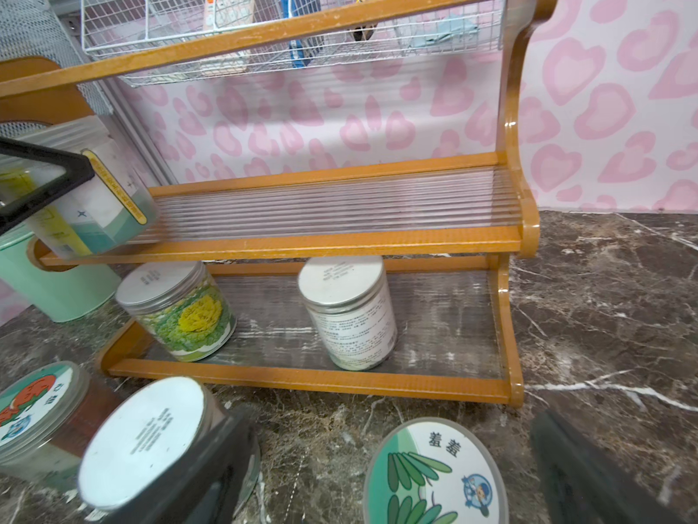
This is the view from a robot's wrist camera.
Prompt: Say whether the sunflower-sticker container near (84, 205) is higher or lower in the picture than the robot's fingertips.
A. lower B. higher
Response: B.

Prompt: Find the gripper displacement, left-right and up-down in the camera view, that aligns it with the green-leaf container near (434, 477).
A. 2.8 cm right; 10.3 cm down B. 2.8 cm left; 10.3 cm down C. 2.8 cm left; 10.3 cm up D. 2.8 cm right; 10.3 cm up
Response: A.

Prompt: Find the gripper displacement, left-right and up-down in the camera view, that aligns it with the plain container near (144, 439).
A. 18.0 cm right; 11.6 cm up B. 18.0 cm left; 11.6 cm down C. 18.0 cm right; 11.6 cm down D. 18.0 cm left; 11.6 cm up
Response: B.

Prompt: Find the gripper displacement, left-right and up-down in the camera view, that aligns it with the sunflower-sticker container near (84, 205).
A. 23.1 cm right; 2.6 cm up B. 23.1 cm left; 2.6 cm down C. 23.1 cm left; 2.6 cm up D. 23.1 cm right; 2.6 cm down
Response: C.

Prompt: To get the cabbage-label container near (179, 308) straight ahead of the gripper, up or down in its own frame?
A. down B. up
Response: A.

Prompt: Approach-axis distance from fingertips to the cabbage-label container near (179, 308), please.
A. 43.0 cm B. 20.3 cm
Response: B.

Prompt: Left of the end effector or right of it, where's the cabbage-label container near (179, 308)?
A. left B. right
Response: A.

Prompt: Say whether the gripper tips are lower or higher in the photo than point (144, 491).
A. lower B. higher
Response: B.

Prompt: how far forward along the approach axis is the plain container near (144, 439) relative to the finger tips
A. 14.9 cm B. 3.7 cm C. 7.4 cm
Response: C.

